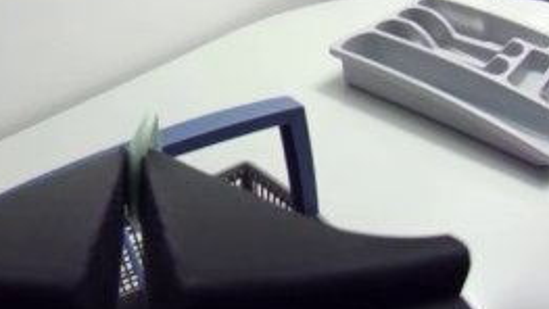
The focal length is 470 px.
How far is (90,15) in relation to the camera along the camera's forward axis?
0.67 m

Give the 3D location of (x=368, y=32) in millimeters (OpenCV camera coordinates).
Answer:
(146, -173, 687)

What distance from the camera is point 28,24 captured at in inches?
23.51

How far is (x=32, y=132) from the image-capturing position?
2.070 feet

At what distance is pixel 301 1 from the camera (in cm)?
104.8

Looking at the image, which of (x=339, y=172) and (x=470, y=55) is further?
(x=470, y=55)

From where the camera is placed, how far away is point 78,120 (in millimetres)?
655

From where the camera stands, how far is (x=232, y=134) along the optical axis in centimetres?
24.2

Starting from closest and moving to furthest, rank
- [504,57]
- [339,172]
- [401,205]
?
[401,205] → [339,172] → [504,57]

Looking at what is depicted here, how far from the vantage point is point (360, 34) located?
0.68 metres

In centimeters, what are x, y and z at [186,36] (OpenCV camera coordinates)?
(-15.8, -21.5, 83.3)

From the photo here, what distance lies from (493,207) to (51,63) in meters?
0.63

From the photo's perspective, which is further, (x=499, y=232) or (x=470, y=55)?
(x=470, y=55)

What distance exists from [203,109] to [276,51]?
0.680 feet

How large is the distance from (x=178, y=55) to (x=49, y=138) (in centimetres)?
31.0

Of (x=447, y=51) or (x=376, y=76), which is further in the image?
(x=447, y=51)

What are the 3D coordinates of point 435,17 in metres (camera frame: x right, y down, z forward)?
(0.276, -0.205, 0.735)

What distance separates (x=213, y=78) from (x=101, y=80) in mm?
189

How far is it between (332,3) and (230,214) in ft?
3.14

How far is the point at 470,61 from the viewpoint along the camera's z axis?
0.70 metres

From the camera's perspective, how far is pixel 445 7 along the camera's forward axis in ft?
2.55

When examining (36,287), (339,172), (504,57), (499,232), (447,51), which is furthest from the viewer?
(447,51)

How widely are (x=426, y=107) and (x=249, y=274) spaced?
22.70 inches
